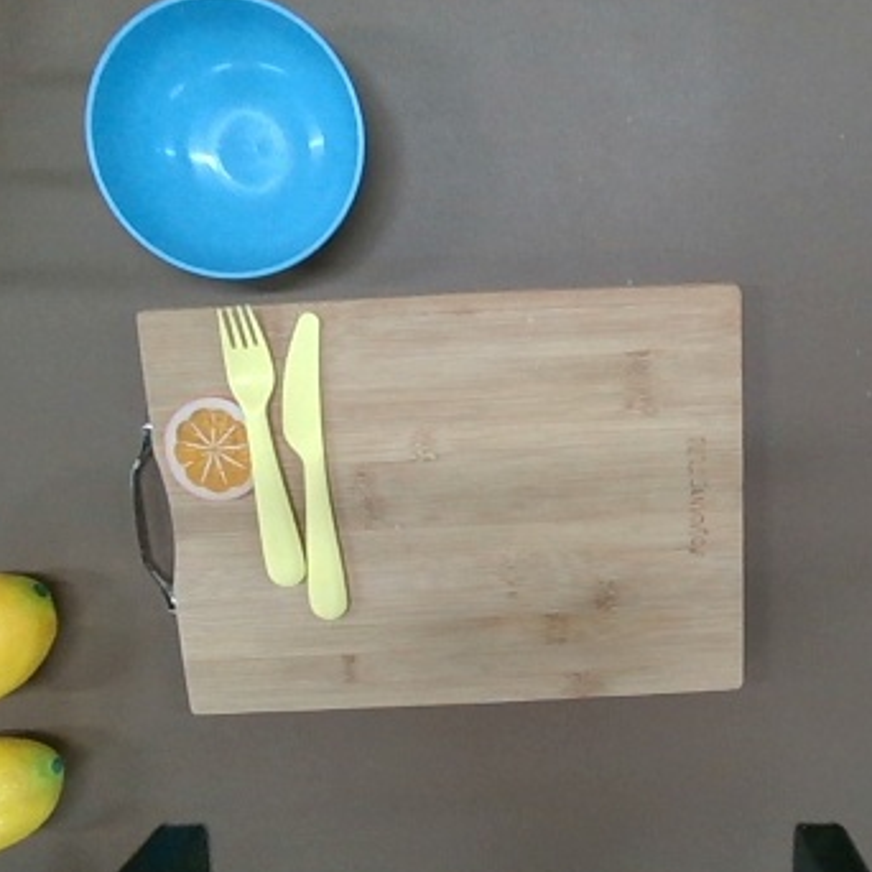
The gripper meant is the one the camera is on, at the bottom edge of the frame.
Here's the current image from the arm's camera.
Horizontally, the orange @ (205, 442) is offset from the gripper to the left.
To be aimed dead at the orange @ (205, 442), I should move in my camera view up.
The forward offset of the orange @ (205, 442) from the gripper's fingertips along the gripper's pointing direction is 384 mm.
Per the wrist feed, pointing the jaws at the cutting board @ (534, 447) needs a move up.
